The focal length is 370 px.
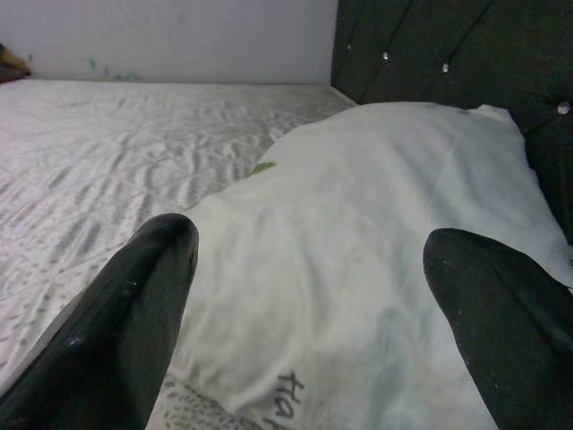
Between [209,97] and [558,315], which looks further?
[209,97]

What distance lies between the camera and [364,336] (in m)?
0.192

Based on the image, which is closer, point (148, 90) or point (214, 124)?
point (214, 124)

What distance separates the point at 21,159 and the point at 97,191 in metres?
0.207

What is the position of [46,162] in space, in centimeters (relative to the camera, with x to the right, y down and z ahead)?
(-42.6, -9.2, 64.0)

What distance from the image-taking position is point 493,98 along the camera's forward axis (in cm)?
60.6

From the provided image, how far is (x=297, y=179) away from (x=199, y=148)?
0.505 m

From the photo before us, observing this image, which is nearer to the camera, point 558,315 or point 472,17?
point 558,315

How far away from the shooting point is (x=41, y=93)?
3.410 feet

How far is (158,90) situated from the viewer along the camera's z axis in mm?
1163

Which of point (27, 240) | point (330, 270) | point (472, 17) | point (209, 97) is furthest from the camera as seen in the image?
point (209, 97)

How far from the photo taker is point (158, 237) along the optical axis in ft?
0.271

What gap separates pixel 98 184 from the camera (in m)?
0.582

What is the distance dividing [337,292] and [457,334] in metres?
0.122

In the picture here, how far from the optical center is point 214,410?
27.5 cm

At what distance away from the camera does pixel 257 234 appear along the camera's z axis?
0.252 metres

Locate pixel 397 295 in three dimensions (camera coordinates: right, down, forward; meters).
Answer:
(0.060, 0.044, 0.197)

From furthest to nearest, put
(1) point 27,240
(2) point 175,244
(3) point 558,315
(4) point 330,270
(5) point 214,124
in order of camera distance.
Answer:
(5) point 214,124 → (1) point 27,240 → (4) point 330,270 → (2) point 175,244 → (3) point 558,315

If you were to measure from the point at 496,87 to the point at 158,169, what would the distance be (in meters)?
0.591

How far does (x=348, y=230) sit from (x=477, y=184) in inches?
4.74

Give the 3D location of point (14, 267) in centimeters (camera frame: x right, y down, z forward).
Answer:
(-30.0, 5.8, 39.9)

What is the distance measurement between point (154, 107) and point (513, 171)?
2.960 ft

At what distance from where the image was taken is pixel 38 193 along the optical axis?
1.793 ft
